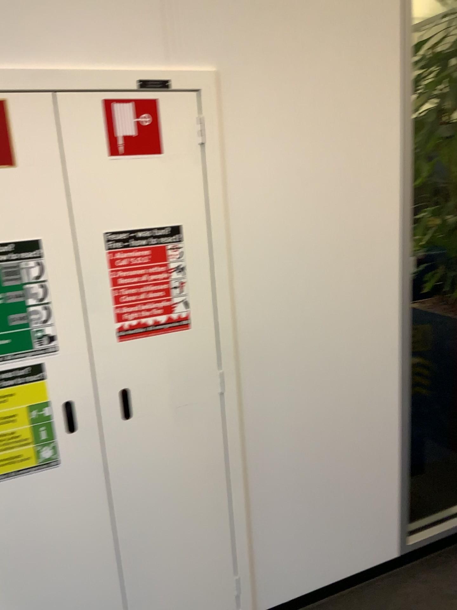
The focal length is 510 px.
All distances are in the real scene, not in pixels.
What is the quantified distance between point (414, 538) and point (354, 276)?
1.08m

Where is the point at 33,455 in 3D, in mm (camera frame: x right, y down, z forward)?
(-490, 396, 1285)

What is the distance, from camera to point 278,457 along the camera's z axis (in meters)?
1.59

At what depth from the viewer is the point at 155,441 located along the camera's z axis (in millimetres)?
1407

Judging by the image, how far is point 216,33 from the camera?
50.4 inches

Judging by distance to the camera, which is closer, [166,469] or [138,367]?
[138,367]

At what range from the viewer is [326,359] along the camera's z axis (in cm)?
159

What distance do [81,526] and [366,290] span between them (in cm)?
108

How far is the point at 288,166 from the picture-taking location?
142 cm

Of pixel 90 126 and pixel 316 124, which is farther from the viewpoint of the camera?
pixel 316 124

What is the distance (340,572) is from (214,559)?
1.69 feet

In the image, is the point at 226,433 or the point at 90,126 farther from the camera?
the point at 226,433

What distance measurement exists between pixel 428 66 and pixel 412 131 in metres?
0.35

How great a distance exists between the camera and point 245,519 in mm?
1589

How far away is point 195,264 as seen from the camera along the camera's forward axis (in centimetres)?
136

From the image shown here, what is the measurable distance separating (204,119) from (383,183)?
60 centimetres

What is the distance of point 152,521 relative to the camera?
4.75 feet

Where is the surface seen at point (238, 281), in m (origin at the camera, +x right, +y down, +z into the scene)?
(0.03, -0.05, 1.43)

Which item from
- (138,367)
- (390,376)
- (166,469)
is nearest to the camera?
(138,367)

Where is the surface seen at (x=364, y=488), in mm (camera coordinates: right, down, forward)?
(471, 655, 1754)

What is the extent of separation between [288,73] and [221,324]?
0.70m

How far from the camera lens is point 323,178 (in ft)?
4.83

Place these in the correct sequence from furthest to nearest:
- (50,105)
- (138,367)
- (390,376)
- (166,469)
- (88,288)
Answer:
1. (390,376)
2. (166,469)
3. (138,367)
4. (88,288)
5. (50,105)
